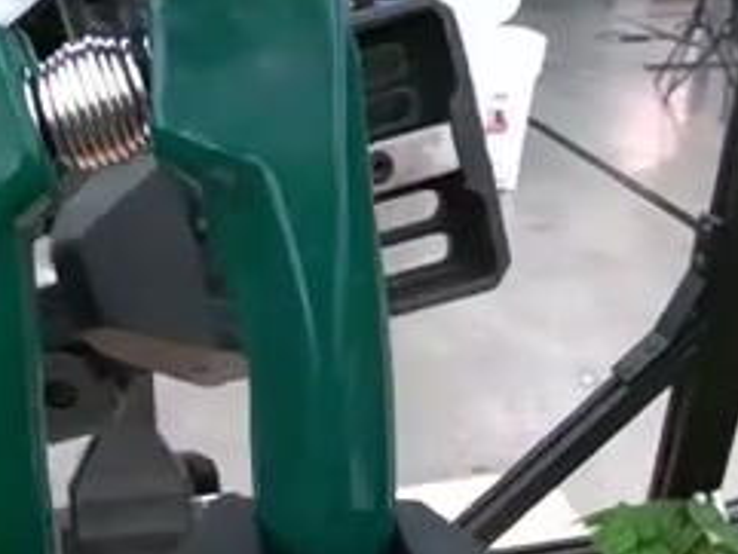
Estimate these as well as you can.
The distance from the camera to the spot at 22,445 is 3.6 inches.
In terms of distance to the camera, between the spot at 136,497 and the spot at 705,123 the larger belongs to the spot at 705,123.
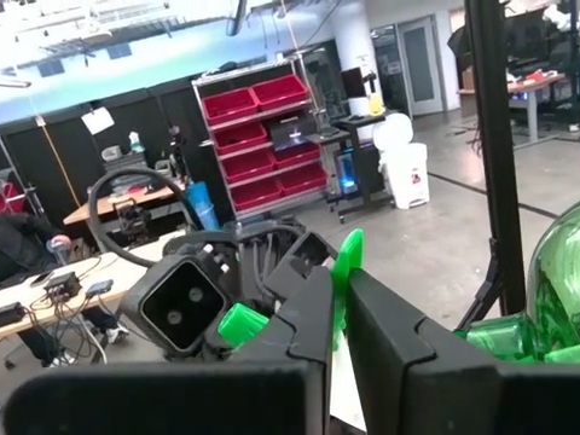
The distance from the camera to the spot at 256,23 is 197.2 inches.
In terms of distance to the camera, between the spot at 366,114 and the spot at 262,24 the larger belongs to the spot at 262,24.
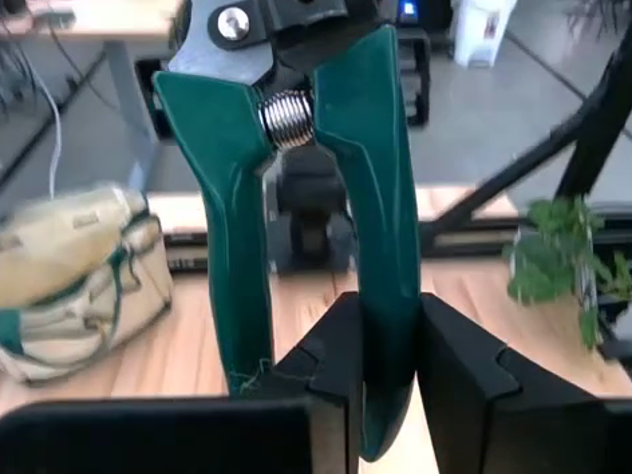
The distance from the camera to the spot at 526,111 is 118.9 inches.
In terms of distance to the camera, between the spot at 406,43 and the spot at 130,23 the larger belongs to the spot at 130,23.
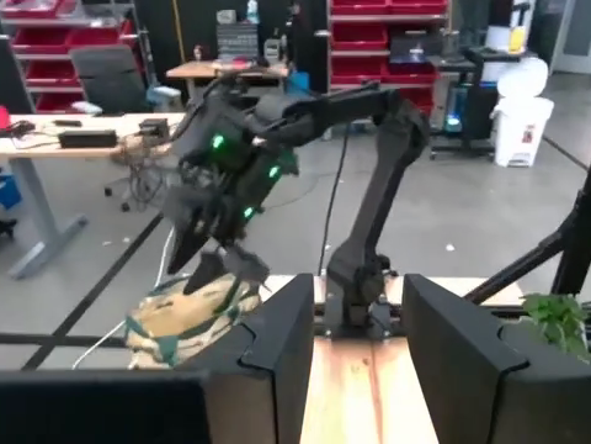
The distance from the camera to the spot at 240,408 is 1.9 inches.
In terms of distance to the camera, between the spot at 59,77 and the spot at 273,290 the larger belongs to the spot at 59,77.
